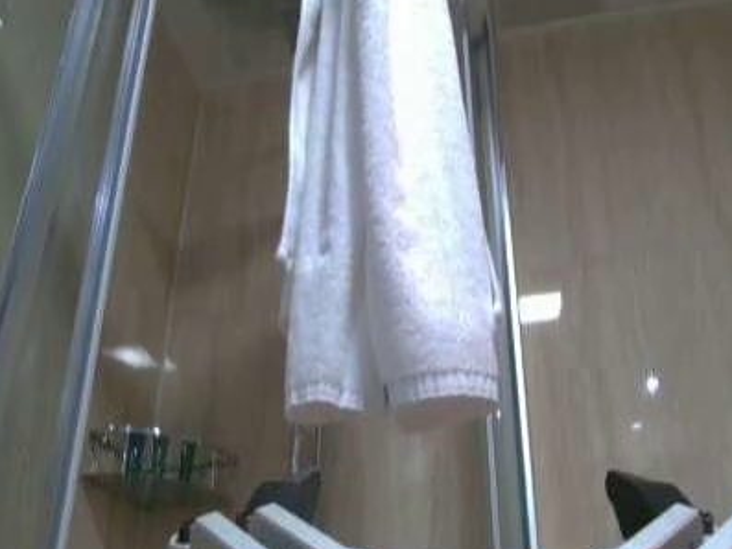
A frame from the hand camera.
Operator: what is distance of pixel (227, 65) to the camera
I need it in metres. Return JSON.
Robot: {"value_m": 1.71}
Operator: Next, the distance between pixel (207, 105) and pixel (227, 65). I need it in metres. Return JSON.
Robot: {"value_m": 0.11}
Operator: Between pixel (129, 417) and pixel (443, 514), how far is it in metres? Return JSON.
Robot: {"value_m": 0.68}
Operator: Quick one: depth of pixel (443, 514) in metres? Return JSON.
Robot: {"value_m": 1.22}
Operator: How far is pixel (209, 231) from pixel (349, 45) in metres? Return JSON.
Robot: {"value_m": 1.04}
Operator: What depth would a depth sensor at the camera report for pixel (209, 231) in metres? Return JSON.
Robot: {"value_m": 1.60}
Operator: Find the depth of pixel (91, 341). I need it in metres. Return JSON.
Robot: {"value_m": 0.53}
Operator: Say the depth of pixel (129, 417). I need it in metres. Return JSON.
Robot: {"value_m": 1.34}
